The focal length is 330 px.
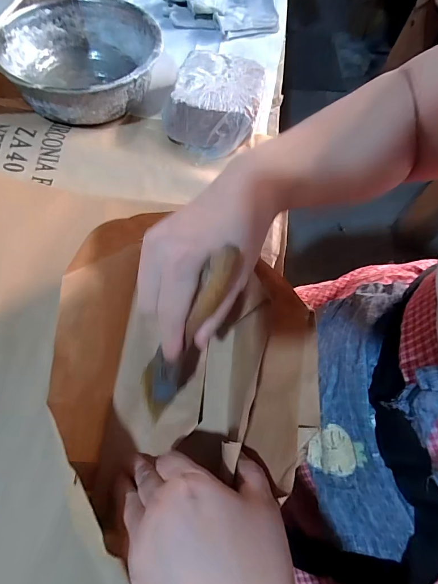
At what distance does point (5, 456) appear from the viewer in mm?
255

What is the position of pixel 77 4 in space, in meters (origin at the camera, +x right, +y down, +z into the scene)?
(-0.213, -0.428, 0.469)

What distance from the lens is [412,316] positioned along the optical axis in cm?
28.0

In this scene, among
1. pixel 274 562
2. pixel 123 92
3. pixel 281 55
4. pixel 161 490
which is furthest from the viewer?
pixel 281 55

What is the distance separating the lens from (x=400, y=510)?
0.859ft

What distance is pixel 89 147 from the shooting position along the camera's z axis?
0.415 m

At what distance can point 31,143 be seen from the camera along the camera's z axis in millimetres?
411

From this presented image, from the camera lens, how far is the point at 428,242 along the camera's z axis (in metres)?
1.281

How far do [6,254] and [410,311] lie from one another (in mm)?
375

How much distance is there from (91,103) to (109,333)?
30.7cm

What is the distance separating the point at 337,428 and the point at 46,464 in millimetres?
250

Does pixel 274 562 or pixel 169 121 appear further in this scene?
pixel 169 121

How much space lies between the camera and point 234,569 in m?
0.165

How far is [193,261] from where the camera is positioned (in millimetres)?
192

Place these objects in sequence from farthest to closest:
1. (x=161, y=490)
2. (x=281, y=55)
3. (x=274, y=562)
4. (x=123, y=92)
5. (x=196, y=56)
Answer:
(x=281, y=55) → (x=196, y=56) → (x=123, y=92) → (x=161, y=490) → (x=274, y=562)

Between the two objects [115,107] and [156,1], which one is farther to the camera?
[156,1]

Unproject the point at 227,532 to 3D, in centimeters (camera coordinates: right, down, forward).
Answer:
(0.3, 12.7, 17.7)

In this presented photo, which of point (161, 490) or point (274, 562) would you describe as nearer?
point (274, 562)

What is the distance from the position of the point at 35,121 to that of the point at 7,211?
7.10 inches

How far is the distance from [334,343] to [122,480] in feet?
0.742

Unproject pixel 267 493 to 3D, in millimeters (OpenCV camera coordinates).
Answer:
(29, 124, 208)

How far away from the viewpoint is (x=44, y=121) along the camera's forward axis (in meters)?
0.439

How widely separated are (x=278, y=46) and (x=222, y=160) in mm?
321
